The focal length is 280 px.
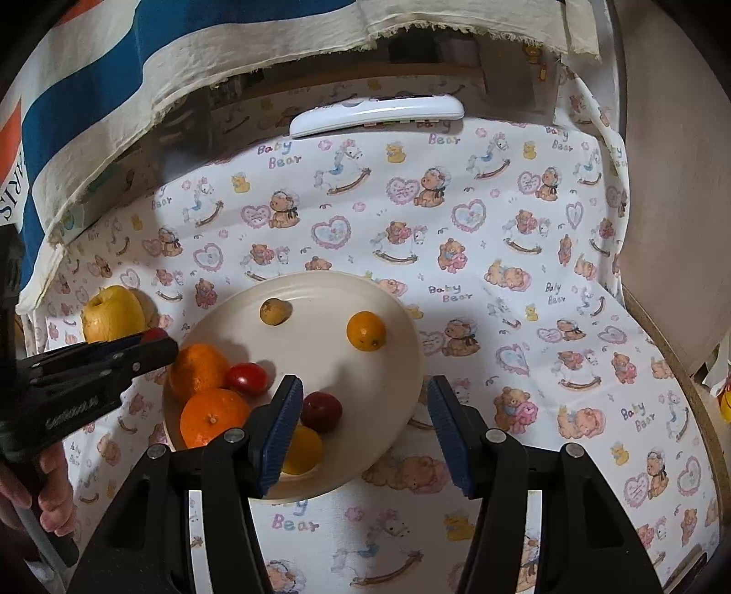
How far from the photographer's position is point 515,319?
238 mm

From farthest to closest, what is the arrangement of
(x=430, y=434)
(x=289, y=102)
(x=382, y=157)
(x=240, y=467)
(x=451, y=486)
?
(x=289, y=102) → (x=382, y=157) → (x=430, y=434) → (x=451, y=486) → (x=240, y=467)

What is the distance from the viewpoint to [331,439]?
15.5 cm

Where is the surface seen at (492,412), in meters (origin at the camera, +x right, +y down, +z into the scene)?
(0.081, 0.066, 0.157)

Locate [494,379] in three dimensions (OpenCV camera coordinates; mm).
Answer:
(88, 49, 173)

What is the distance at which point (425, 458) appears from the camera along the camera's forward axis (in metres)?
0.14

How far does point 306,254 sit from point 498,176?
7.78 inches

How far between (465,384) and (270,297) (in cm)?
18.1

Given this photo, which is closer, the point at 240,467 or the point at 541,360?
the point at 240,467

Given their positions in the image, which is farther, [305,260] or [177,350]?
[305,260]

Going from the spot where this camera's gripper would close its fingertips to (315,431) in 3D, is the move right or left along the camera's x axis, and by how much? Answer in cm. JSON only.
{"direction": "left", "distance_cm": 3.1}

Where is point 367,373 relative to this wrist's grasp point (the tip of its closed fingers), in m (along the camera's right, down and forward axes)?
(0.000, 0.008, 0.059)

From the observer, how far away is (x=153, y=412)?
18.3 cm

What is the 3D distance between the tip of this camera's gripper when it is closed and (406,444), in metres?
0.06

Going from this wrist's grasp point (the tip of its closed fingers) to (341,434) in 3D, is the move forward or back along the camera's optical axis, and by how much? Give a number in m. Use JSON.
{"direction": "forward", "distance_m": 0.027}

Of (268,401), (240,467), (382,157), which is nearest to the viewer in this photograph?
(240,467)

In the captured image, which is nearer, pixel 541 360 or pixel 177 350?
pixel 177 350

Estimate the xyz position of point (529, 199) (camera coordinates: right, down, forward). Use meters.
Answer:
(0.163, -0.108, 0.230)

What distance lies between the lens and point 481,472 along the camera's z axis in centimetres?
6.2

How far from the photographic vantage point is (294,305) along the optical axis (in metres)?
0.24

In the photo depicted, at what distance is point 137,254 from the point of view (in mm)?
235

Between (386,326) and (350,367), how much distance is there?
0.04 meters

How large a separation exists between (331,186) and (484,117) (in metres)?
0.15

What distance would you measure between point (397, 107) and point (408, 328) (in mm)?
164

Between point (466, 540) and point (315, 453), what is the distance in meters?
0.10

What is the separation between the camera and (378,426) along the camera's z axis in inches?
5.88

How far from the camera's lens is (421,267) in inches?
10.56
